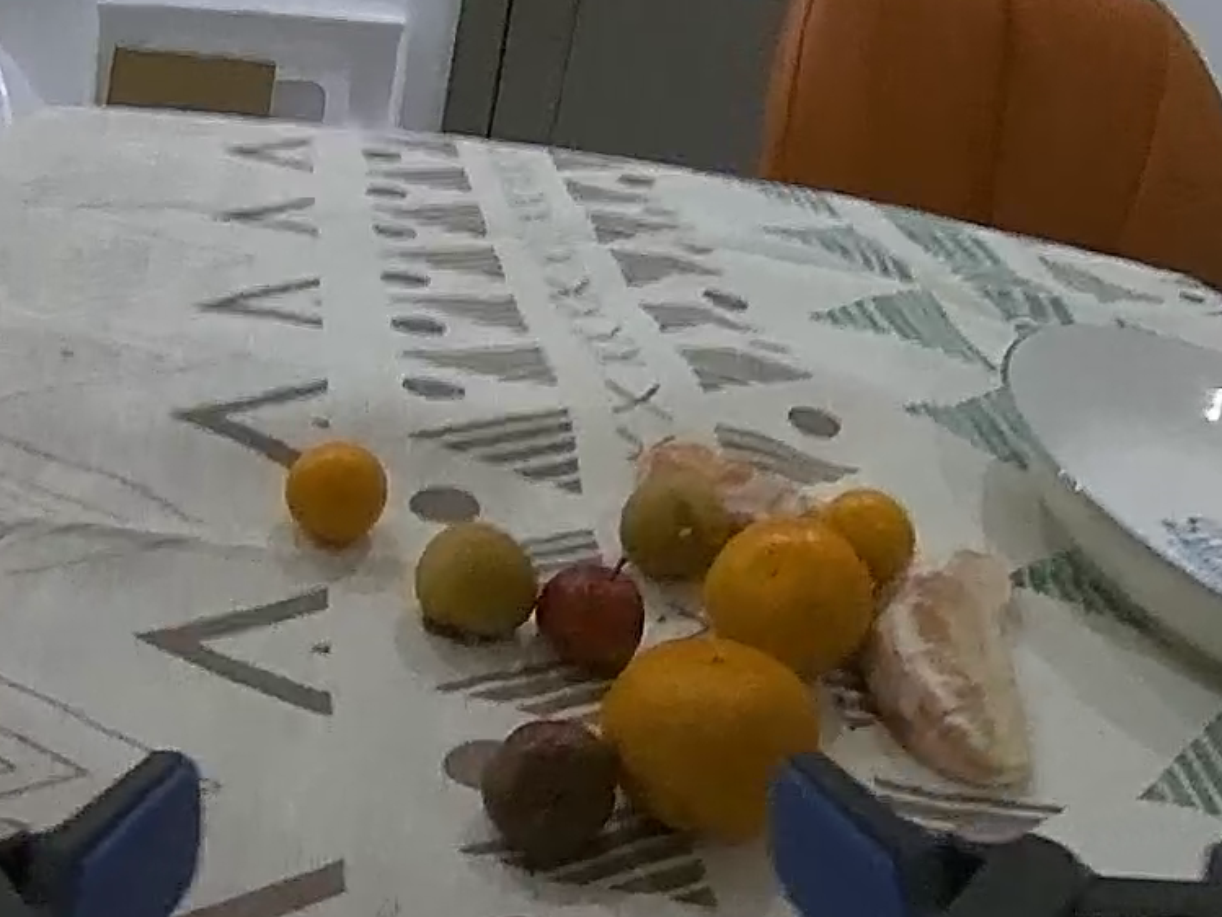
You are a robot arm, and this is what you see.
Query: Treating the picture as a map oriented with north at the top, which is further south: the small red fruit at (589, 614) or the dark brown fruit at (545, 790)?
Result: the dark brown fruit
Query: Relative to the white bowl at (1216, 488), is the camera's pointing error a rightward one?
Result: no
